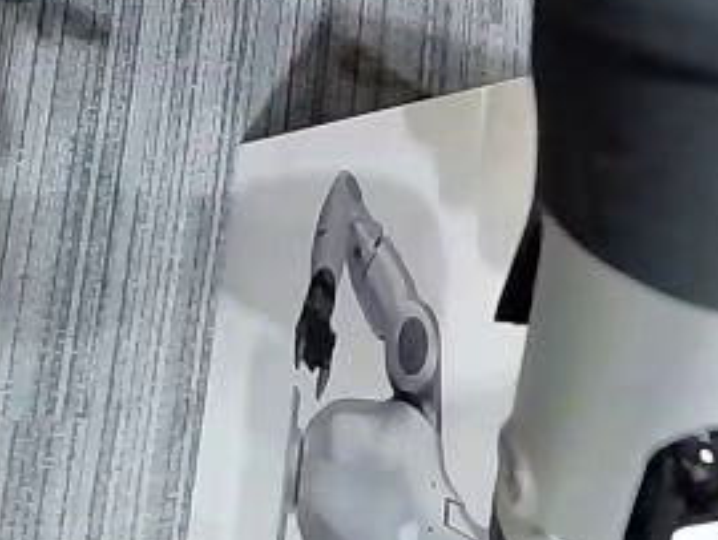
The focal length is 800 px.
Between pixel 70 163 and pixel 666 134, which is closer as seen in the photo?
pixel 666 134

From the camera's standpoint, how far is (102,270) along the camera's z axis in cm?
60.2

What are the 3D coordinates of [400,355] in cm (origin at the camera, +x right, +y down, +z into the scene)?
(2.1, 3.9, 38.8)

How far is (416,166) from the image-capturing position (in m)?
0.392

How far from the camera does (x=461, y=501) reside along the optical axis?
0.338m

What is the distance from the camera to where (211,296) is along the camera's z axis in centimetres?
64.5

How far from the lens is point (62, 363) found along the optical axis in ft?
1.946

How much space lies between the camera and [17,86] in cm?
57.6

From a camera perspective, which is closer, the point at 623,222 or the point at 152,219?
the point at 623,222

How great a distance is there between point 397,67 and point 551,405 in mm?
670

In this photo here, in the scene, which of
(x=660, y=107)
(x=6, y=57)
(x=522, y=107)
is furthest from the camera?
(x=6, y=57)

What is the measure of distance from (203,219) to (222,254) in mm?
31

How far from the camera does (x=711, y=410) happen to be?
0.215 feet

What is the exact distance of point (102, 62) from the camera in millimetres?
600

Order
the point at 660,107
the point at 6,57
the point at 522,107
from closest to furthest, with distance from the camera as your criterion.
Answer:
the point at 660,107
the point at 522,107
the point at 6,57

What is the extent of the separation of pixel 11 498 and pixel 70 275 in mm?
147

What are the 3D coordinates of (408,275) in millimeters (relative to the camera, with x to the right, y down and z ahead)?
(25, 2, 387)

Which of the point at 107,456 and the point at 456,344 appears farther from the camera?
the point at 107,456

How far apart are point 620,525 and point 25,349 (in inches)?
22.15

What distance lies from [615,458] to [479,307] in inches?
10.54

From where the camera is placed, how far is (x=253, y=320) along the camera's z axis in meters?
0.577

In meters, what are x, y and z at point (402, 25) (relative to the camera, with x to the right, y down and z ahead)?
(0.040, -0.227, 0.714)

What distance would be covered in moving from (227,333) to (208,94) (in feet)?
0.613
